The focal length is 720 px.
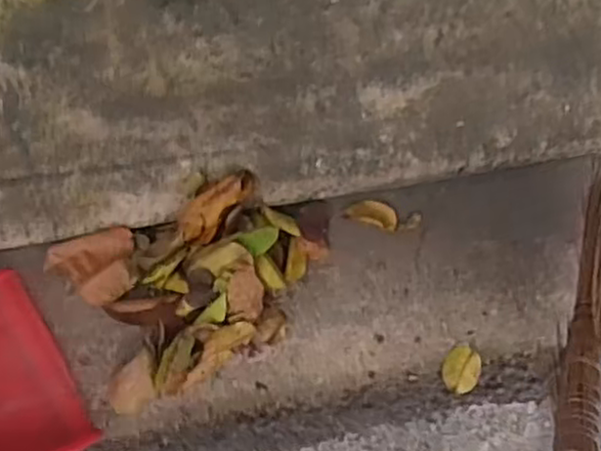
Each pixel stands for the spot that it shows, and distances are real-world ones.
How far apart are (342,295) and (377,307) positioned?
0.162 feet

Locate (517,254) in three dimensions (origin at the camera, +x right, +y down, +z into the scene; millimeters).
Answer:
(283, 40, 974)

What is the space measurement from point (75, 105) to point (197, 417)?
15.48 inches

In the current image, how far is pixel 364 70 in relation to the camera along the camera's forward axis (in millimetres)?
859

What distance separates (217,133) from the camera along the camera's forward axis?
2.746 ft

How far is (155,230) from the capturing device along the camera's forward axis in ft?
2.78

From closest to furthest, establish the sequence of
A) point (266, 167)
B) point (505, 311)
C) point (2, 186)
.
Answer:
point (2, 186) < point (266, 167) < point (505, 311)

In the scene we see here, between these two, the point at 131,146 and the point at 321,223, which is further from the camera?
the point at 321,223

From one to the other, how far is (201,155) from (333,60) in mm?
184

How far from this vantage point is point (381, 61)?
0.86m

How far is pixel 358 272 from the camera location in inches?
36.42

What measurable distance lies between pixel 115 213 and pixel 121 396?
0.22 metres

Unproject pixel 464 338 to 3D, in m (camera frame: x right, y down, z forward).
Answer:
(0.213, 0.149, 0.949)

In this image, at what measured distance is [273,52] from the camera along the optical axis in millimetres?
827

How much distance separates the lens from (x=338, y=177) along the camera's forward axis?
886mm

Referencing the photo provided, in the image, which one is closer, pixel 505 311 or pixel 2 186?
pixel 2 186

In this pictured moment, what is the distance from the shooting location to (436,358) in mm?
938

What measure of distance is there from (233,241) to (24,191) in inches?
9.43

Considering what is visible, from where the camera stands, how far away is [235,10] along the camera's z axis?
80.1cm

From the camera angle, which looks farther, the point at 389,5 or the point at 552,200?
the point at 552,200

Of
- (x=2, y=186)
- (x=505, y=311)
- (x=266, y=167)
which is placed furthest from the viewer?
(x=505, y=311)

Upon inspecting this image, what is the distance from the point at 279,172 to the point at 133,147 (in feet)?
0.57

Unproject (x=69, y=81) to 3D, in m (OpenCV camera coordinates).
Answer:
(-0.247, -0.153, 0.775)
